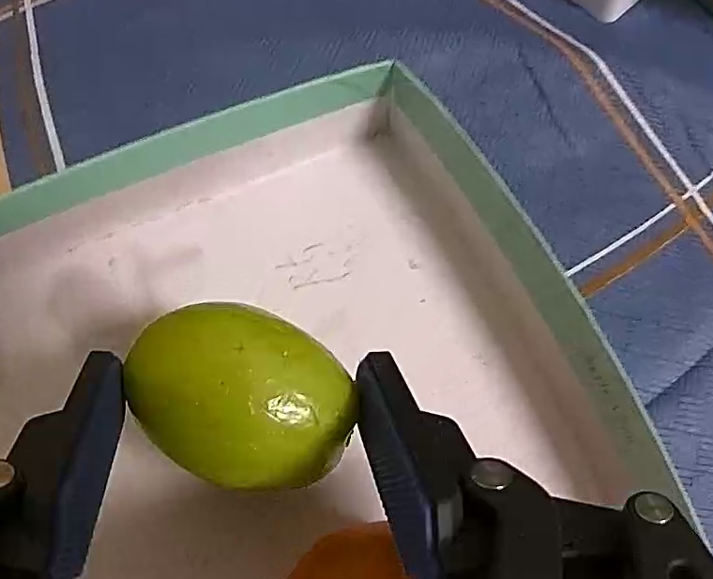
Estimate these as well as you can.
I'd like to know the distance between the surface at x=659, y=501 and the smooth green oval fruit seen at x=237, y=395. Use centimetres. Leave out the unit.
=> 7.6
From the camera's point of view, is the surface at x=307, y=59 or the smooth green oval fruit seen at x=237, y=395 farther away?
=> surface at x=307, y=59
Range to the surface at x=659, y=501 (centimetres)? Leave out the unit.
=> 7.7
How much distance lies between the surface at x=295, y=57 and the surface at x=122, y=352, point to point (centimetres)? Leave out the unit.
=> 12.5
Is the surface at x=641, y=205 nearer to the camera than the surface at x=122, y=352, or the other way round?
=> surface at x=122, y=352
